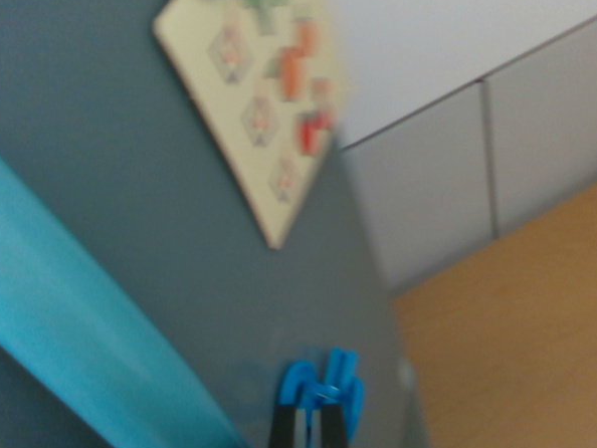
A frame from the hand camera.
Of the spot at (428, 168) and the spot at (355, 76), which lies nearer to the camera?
Checking the spot at (428, 168) against the spot at (355, 76), the one with less depth is the spot at (355, 76).
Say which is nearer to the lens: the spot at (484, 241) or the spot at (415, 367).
Looking at the spot at (484, 241) and the spot at (415, 367), the camera sits closer to the spot at (415, 367).
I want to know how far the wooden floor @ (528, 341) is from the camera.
Relative to the camera, the wooden floor @ (528, 341) sits at a depth of 50.2 centimetres.
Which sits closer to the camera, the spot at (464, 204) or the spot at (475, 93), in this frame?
Between the spot at (464, 204) and the spot at (475, 93), the one more in the foreground is the spot at (475, 93).
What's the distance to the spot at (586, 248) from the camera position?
From the viewpoint of this photo, the spot at (586, 248) is 55.2 centimetres away.
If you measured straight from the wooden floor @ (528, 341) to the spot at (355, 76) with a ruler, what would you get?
The 3D distance between the wooden floor @ (528, 341) and the spot at (355, 76) comes to 26.0 centimetres.
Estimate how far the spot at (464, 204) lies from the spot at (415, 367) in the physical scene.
The straight-line distance between the spot at (415, 367) and the spot at (464, 204) is 15.1 centimetres.
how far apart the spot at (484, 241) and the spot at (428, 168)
The estimated distance from the spot at (428, 168) to the spot at (484, 241) is 13.3 centimetres.
